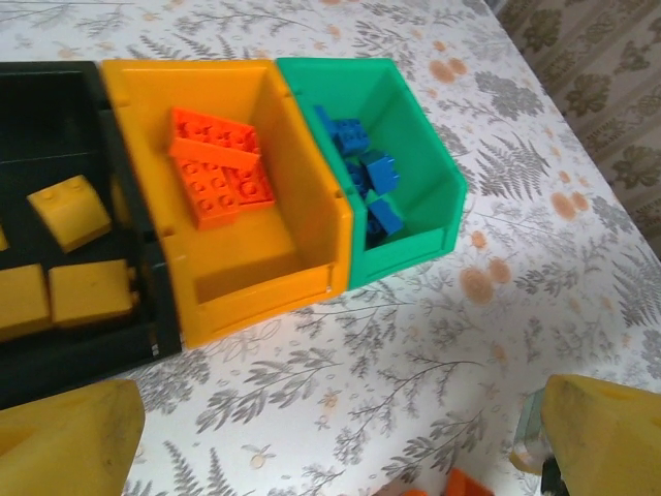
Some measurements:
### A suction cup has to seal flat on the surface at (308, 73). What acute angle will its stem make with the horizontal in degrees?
7°

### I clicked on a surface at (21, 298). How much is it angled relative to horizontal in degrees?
2°

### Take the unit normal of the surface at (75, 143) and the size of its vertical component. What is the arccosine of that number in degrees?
88°

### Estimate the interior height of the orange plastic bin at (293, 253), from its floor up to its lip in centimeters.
7.6 cm

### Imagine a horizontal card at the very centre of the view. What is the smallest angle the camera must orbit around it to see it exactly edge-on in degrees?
56°

